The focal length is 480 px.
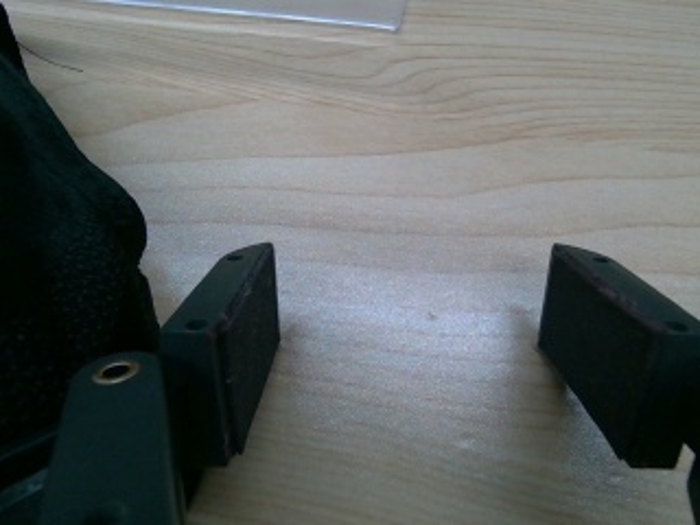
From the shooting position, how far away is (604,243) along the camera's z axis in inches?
4.54

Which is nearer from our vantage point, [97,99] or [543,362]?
[543,362]

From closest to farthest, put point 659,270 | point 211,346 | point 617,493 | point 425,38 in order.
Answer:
point 211,346, point 617,493, point 659,270, point 425,38

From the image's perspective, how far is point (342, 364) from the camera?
103 millimetres

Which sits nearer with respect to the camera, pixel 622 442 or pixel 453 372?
pixel 622 442

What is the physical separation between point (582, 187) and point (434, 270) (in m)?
0.049

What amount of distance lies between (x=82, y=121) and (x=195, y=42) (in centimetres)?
4.4

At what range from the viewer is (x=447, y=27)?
0.158 meters

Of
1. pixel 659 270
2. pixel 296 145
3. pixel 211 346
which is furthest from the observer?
pixel 296 145

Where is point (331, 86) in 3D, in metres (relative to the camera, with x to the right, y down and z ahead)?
(-0.006, -0.054, 0.145)

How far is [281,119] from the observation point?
13.9cm

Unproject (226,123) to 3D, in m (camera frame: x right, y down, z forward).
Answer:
(-0.036, -0.040, 0.139)

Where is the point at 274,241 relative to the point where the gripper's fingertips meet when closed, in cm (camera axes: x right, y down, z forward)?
(-3.2, -1.2, 0.7)

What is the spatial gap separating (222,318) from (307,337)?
0.127ft

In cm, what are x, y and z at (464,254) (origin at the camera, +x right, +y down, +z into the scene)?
(2.8, -0.2, 11.5)

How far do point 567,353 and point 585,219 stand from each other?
51 mm

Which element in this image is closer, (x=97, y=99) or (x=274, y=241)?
(x=274, y=241)

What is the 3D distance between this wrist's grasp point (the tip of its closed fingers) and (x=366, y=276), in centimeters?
1.0

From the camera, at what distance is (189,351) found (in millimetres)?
67

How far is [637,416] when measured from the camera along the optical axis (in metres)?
0.063

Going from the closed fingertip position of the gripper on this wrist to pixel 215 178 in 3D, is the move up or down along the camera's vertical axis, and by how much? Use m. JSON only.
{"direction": "up", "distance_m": 0.029}

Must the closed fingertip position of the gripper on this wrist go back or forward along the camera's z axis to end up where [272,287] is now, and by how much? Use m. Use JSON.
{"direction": "back", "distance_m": 0.021}

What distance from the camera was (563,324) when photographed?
0.082m

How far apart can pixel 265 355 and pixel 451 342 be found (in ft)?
0.135

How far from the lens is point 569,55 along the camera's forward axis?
5.88 inches

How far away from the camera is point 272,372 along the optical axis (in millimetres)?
103

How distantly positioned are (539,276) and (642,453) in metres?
0.052
